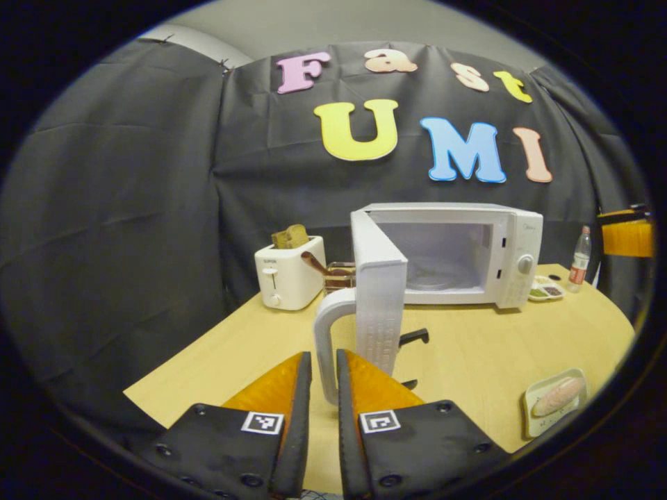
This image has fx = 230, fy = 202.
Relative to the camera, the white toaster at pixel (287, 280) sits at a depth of 53.7 cm.
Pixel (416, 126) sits 74.1 cm from the camera.
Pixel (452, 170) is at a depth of 76.6 cm.
